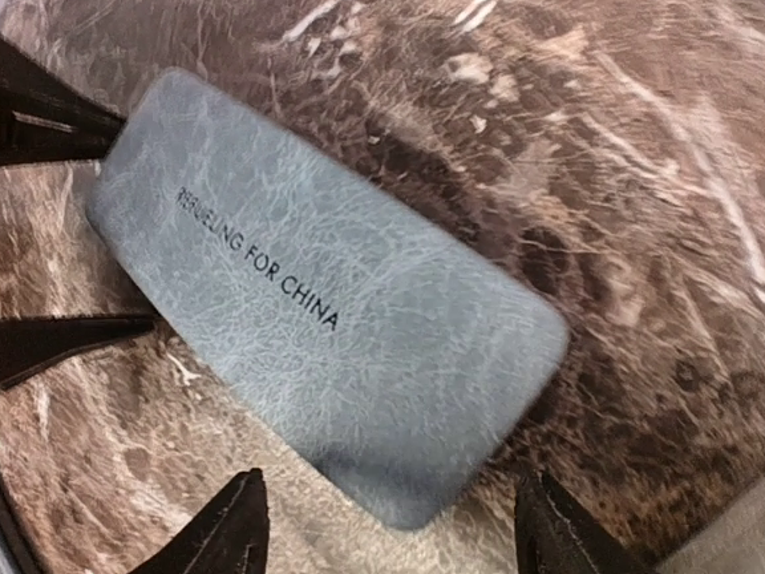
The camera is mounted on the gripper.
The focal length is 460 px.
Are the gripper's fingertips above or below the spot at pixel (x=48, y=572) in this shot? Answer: above
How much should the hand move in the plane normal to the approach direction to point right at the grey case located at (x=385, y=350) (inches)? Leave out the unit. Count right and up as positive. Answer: (-0.1, 1.0)
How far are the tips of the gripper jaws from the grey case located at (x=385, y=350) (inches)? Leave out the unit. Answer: 1.3
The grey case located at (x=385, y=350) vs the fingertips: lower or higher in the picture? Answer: higher
